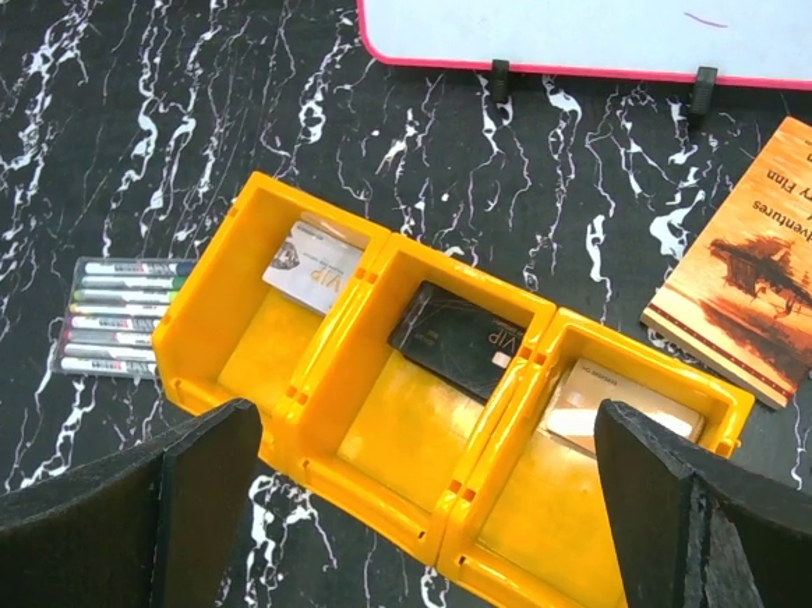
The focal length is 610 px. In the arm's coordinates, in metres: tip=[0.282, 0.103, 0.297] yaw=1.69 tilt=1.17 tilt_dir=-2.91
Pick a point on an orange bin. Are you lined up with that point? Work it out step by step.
Orange bin: pixel (529, 557)
Where the gripper would land, going straight down: (538, 479)
Offset right in the image ≈ -0.008 m
Offset up in the image ≈ -0.050 m
Image right, in the arm's axes = (cos(yaw), sin(yaw)) = (cos(1.69), sin(1.69)) = (-0.119, 0.993)
Image up, in the arm's axes = (-sin(yaw), cos(yaw)) = (-0.993, -0.119)
Move = offset right × image right + offset up × image up = -0.008 × (-0.119, 0.993) + (-0.050) × (-0.993, -0.119) = (0.051, -0.002) m
New position = tip + move = (0.282, 0.103) + (0.051, -0.002) = (0.333, 0.101) m
Distance to move = √(0.051² + (-0.002)²) = 0.051 m
Lined up (within 0.02 m)? 0.051 ≥ 0.02, so no
